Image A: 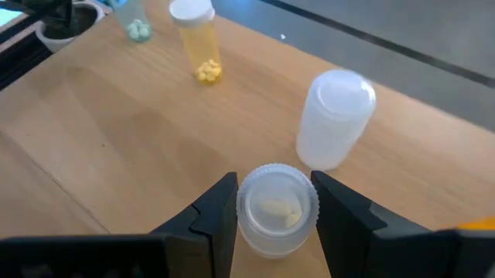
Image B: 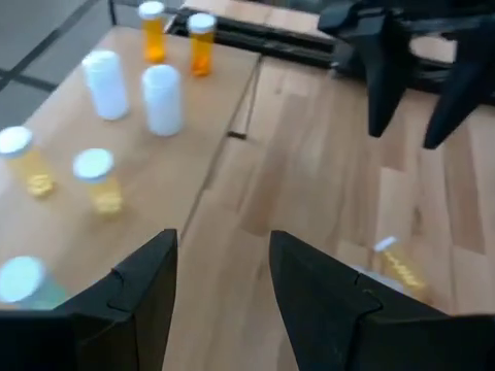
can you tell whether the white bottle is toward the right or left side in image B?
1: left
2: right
1
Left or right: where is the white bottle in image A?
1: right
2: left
1
